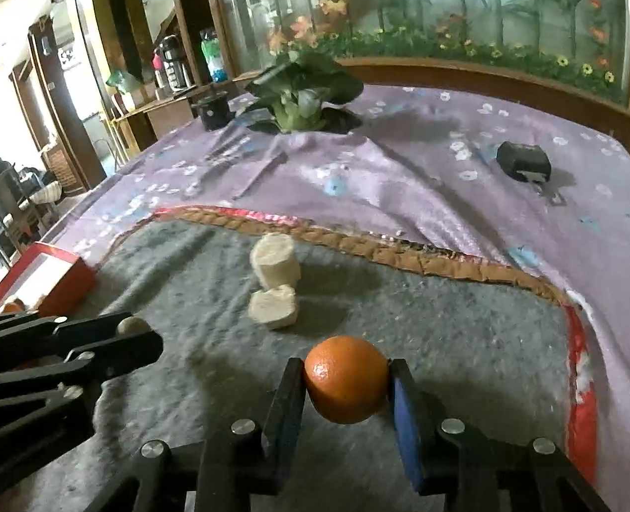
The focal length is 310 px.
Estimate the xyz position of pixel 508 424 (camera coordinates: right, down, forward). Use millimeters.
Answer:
(86, 73, 102)

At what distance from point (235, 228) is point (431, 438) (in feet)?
0.684

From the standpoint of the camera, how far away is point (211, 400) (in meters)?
0.142

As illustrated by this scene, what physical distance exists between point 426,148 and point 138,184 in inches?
16.30

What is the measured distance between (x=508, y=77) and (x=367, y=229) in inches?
44.11

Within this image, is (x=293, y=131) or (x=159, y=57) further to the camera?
(x=159, y=57)

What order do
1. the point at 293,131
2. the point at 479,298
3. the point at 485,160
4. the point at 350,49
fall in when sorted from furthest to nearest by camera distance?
the point at 350,49 → the point at 293,131 → the point at 485,160 → the point at 479,298

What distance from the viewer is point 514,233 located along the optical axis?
196 mm

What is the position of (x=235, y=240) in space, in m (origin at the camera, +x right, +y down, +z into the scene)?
(-0.061, -0.012, 0.230)

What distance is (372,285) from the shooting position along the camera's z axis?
0.582ft

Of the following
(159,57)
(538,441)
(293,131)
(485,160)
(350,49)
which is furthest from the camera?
(159,57)

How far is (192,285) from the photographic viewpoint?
0.685 ft

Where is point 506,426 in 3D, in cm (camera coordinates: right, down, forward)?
(8.5, 7.4, 10.1)

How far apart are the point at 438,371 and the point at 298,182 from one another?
0.712 ft

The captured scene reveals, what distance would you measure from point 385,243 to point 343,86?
24.6cm

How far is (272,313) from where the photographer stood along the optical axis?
0.162 meters

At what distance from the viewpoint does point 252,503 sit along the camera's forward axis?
100 mm

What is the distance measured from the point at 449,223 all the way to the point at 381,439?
0.482 feet

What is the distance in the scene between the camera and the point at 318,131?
35.0 centimetres

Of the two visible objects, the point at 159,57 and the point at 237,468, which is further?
the point at 159,57

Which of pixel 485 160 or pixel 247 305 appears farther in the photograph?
pixel 485 160

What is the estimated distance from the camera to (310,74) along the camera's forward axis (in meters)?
0.332

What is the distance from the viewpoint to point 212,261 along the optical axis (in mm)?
223
